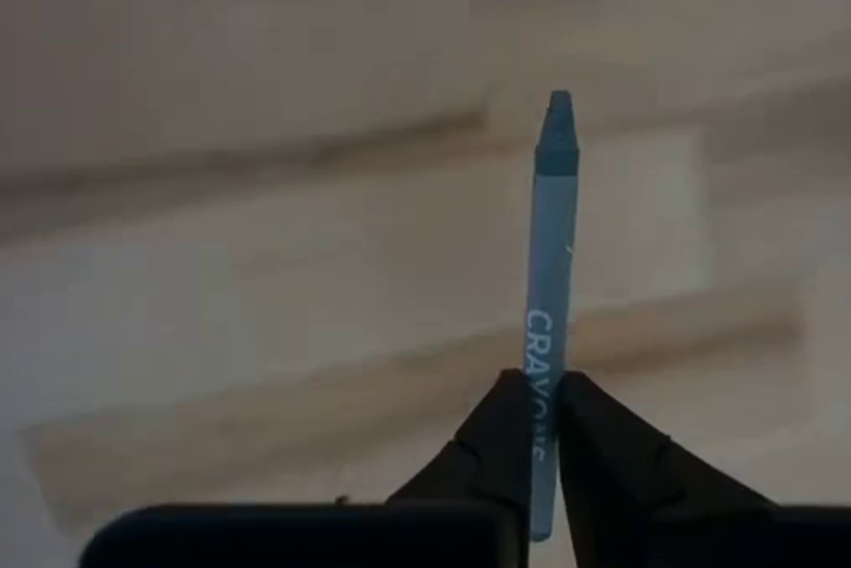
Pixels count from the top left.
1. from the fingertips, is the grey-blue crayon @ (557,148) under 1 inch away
No.
